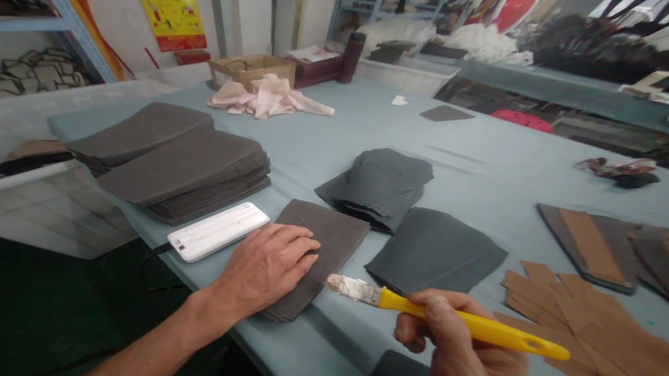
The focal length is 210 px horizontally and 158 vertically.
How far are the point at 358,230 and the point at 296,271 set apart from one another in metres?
0.135

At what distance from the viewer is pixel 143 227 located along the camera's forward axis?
0.293 m

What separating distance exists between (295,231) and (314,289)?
95mm

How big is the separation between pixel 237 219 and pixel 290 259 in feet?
0.483

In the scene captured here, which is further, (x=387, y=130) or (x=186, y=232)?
(x=387, y=130)

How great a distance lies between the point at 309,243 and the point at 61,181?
88.8 cm

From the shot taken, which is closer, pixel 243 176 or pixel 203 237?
pixel 203 237

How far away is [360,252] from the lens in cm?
35.0

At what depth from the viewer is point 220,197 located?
0.335 metres

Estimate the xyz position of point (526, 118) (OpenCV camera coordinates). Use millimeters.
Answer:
(1265, -602, 1876)

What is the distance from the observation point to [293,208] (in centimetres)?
33.4

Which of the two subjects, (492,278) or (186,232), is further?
(492,278)

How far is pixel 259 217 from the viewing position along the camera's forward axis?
0.328 metres

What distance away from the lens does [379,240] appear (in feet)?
1.268

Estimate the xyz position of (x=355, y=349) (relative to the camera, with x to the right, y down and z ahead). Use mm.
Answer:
(27, 257, 237)

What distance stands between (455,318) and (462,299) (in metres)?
0.027

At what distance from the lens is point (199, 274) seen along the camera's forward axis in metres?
0.253

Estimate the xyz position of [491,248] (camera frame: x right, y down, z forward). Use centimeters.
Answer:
(26.7, 14.4, 42.5)

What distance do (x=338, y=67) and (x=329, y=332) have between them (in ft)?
4.007

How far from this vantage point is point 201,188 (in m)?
0.279

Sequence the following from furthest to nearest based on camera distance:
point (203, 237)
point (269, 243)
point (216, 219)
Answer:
point (216, 219), point (203, 237), point (269, 243)

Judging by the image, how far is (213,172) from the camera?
0.923 ft

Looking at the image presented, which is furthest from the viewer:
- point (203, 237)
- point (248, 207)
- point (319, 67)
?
point (319, 67)
